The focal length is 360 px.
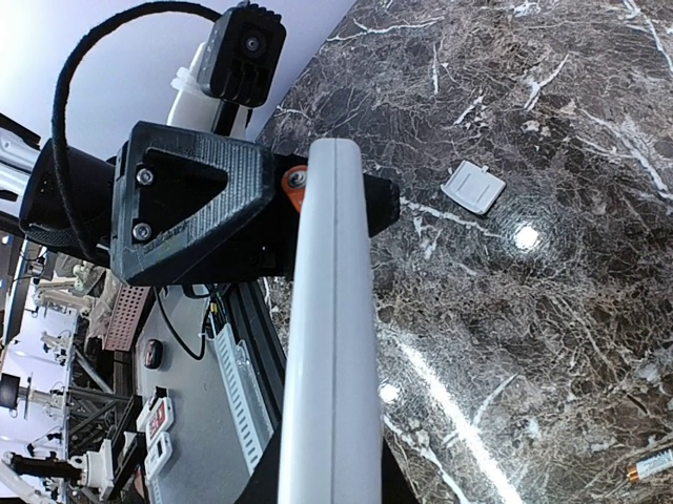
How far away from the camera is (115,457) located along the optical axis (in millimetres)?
764

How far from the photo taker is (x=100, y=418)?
2696 mm

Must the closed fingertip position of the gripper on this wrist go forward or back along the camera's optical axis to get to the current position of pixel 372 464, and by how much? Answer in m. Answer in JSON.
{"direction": "back", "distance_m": 0.043}

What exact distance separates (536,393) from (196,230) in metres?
0.214

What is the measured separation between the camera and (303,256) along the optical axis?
0.078m

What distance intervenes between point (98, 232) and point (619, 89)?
14.81 inches

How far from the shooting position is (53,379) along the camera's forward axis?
265.1 cm

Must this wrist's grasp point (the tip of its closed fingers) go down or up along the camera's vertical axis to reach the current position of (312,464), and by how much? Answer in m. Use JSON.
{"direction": "up", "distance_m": 0.019}

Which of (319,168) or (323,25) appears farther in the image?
(323,25)

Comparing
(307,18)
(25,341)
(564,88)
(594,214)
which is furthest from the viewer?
(25,341)

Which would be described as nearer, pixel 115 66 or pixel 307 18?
pixel 115 66

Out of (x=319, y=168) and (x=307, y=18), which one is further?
(x=307, y=18)

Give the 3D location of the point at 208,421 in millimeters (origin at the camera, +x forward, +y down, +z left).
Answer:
(468, 246, 172)

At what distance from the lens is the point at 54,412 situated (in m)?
2.320

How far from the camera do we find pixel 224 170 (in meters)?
0.103

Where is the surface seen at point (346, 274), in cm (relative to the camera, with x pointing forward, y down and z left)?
(7.3, 0.4, -0.4)

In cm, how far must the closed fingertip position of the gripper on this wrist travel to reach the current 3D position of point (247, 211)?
6.7

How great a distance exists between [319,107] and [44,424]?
352.4 cm

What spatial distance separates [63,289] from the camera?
3.569 feet

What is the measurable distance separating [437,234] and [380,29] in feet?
1.200

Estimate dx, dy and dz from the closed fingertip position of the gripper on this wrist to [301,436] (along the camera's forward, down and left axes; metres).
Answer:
(-0.041, -0.023, 0.004)

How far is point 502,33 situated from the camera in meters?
0.292

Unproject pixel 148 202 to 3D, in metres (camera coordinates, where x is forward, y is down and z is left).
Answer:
(0.127, -0.020, 0.069)

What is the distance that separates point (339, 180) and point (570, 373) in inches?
7.58

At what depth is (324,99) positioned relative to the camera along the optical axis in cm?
51.5

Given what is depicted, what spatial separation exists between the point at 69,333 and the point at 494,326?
399.2 centimetres

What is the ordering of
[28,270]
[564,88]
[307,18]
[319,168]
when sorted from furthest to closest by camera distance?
1. [28,270]
2. [307,18]
3. [564,88]
4. [319,168]
